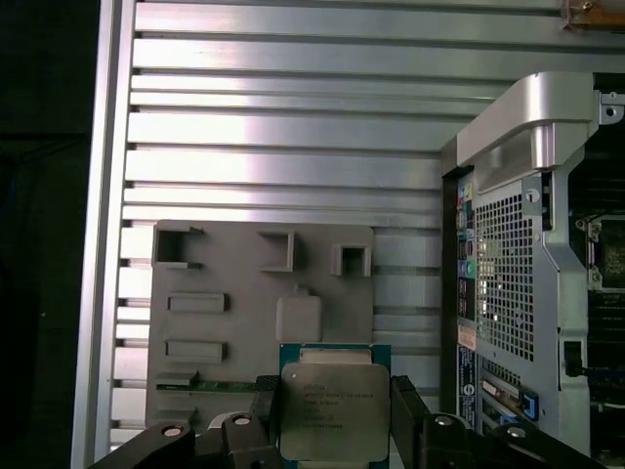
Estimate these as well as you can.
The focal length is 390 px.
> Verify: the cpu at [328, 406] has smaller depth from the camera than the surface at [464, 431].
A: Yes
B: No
B
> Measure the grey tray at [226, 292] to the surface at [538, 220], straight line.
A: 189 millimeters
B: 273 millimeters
B
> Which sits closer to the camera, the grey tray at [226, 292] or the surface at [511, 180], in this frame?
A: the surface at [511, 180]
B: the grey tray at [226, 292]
A
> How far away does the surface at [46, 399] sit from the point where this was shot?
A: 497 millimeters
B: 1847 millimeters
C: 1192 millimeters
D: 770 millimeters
C
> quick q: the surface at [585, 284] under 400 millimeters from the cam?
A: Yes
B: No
A
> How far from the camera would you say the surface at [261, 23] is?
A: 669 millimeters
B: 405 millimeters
B
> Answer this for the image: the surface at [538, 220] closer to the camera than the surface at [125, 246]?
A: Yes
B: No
A
